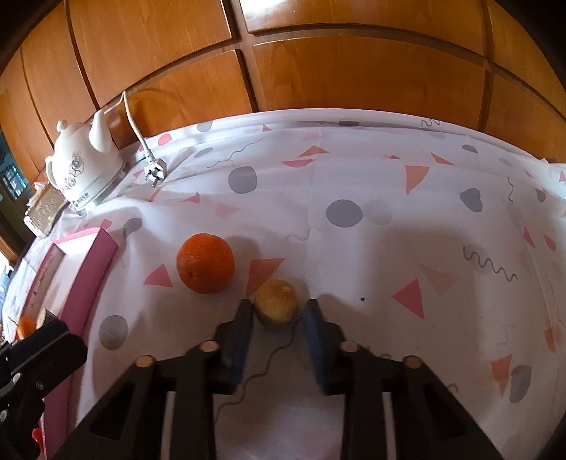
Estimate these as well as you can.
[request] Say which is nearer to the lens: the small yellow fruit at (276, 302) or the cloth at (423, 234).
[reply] the small yellow fruit
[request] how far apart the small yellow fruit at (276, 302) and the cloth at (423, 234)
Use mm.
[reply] 126 millimeters
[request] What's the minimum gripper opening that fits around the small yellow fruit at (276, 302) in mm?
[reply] 23 millimeters
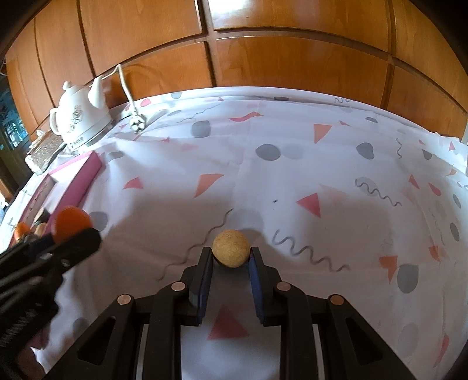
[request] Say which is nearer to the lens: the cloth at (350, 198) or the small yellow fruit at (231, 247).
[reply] the small yellow fruit
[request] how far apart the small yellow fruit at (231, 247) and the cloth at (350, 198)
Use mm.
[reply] 129 millimeters
